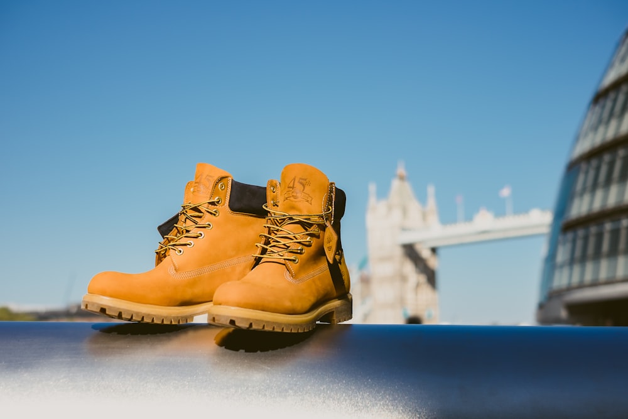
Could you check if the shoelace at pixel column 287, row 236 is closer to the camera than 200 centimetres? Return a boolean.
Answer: true
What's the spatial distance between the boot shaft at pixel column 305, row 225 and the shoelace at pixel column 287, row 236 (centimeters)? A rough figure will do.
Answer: approximately 3 centimetres
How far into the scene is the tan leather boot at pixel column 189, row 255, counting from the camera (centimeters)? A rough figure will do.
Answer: approximately 105 centimetres
